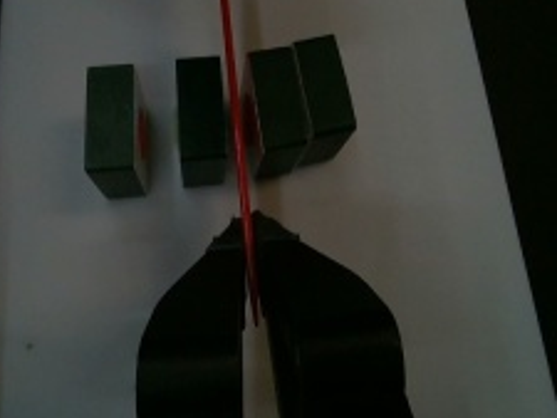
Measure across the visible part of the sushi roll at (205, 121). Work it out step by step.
Physical size: about 1.7 cm
Edge pixels: (178, 123), (222, 121)
Apparent size = sqrt((222 - 178)^2 + (123 - 121)^2) = 44 px
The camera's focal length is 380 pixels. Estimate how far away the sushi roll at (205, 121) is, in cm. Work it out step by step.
Distance = focal length * physical size / apparent size = 380 * 1.7 / 44 = 14.7 cm
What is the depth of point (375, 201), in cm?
17.7
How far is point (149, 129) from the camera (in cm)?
18.0
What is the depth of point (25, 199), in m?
0.17
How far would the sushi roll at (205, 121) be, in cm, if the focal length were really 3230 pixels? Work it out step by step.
Distance = focal length * physical size / apparent size = 3230 * 1.7 / 44 = 124.8 cm
